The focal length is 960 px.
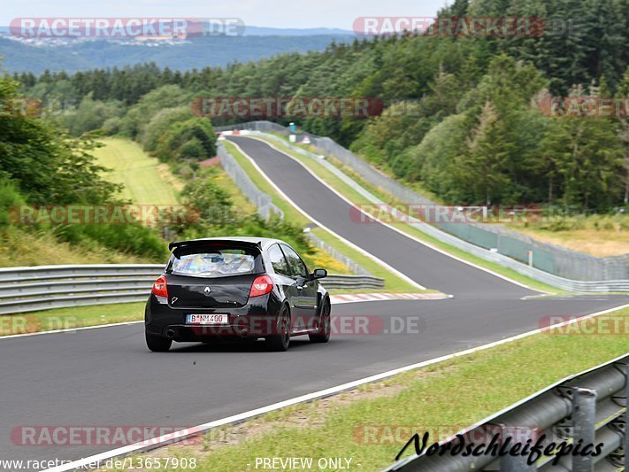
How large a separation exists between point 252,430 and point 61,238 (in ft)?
67.0

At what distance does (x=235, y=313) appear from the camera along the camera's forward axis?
41.1 feet

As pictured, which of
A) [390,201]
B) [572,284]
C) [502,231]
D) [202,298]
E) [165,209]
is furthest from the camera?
[390,201]

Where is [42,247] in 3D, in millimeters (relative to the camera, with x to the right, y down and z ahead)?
(-7030, 298, 24858)

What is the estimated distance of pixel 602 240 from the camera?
75.1 meters

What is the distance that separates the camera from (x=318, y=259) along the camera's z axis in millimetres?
47911

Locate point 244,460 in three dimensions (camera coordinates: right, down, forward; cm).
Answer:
(-46, 148, 637)

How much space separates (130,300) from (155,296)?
35.0ft

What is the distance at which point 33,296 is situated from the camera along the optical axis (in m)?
19.7

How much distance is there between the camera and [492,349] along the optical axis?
13545 millimetres

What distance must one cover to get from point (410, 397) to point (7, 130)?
75.0 feet

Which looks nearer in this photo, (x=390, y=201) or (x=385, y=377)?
(x=385, y=377)

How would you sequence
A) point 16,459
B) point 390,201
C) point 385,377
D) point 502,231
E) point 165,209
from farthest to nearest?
point 390,201
point 502,231
point 165,209
point 385,377
point 16,459

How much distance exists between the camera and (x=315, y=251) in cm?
4913

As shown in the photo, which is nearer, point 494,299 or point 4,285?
point 4,285

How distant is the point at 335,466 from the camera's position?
244 inches

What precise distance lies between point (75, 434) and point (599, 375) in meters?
3.82

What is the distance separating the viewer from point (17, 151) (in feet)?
95.1

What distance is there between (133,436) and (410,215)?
2533 inches

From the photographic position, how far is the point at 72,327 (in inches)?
662

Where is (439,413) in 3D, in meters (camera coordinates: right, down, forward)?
(1.05, 1.50, 8.15)

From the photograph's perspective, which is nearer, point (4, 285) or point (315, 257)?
point (4, 285)

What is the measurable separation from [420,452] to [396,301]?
24.9 metres
